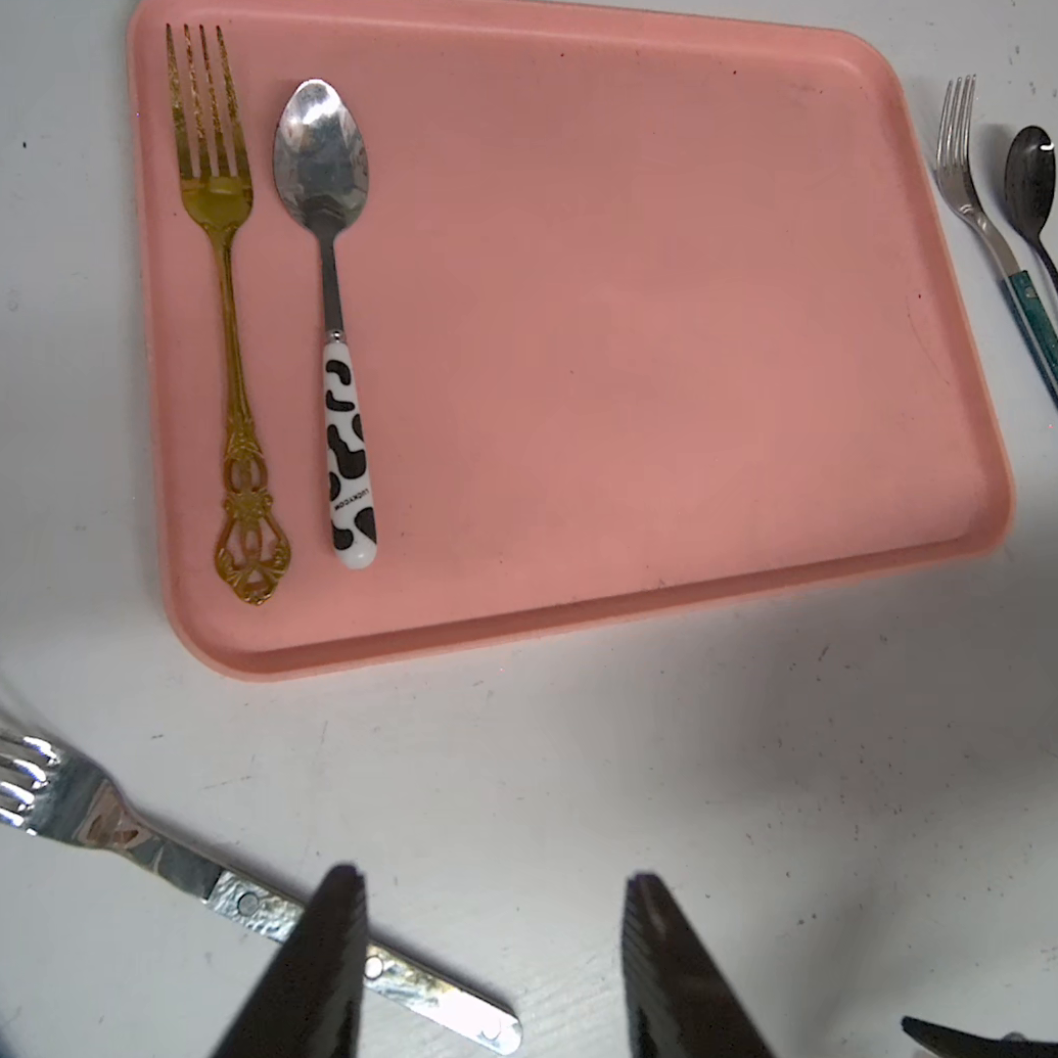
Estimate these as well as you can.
- need width of the pink tray
- 27.3 cm
- Quick one: the silver fork seen at (46,788) or the gold fork seen at (217,187), which is farther out from the camera?
- the gold fork
